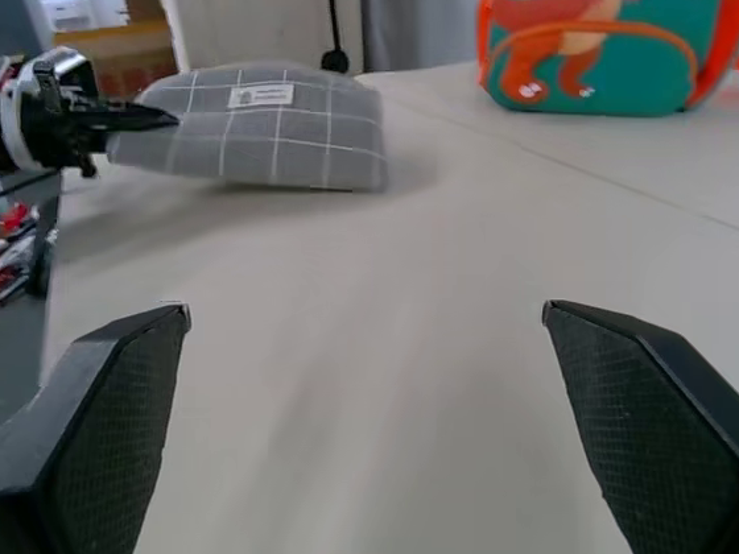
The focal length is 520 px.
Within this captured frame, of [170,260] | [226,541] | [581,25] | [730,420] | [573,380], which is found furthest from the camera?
[581,25]

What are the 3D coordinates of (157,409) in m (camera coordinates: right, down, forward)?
(-0.034, 0.022, 0.083)

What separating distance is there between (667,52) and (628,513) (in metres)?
0.57

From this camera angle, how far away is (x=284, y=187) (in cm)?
48.0

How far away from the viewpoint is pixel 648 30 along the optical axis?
20.42 inches

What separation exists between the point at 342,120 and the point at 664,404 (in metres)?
0.41

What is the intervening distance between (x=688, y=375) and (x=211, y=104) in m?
0.44

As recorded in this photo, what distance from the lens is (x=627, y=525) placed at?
0.249ft

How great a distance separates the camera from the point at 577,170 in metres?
0.45

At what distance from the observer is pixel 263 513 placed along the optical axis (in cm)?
18.4

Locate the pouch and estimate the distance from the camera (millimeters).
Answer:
[259,127], 421 millimeters

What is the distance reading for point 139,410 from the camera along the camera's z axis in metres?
0.07

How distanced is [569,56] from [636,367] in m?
0.56

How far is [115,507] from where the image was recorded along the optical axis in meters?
0.07

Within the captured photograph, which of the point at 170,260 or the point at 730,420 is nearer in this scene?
the point at 730,420

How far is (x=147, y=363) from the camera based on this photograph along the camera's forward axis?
79mm

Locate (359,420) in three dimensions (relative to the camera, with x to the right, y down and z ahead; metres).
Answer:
(-0.004, 0.061, 0.220)

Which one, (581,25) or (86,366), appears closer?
(86,366)
